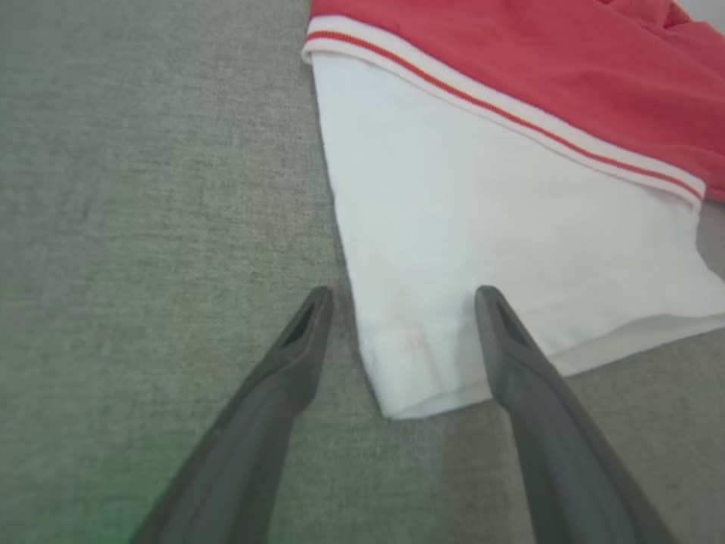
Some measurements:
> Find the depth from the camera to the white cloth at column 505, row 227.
4.8 in, roughly.
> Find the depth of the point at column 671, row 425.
3.9 in, roughly.
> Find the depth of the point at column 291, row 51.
5.8 in, roughly.
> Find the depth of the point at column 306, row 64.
5.7 in, roughly.
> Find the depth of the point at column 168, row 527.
2.1 in, roughly.
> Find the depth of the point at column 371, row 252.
4.3 in, roughly.
